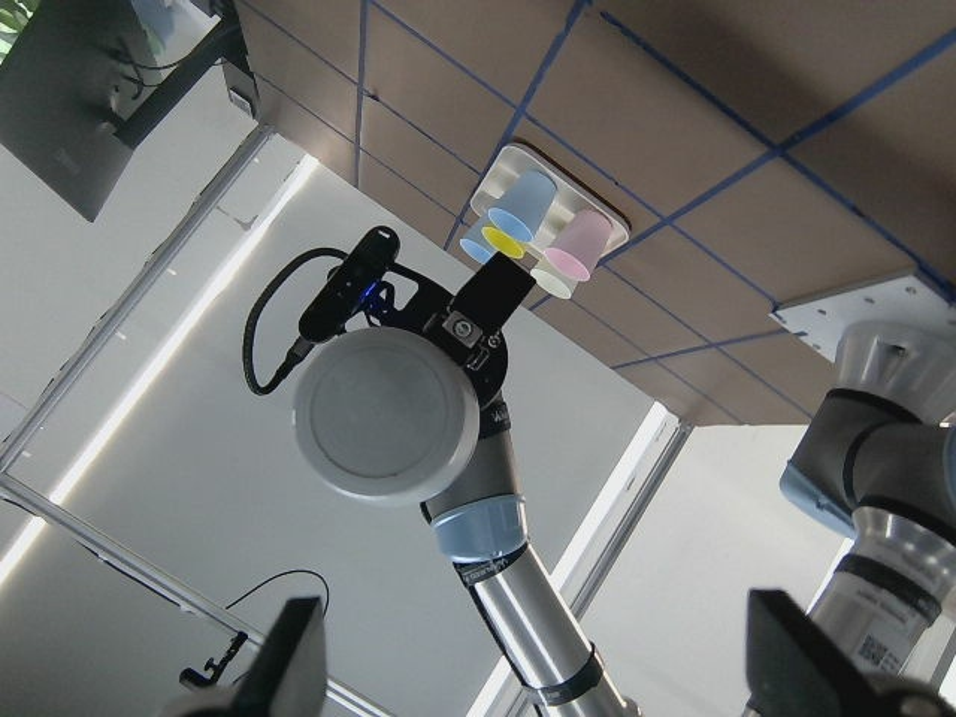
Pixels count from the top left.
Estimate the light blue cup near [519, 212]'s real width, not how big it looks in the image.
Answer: 6.3 cm
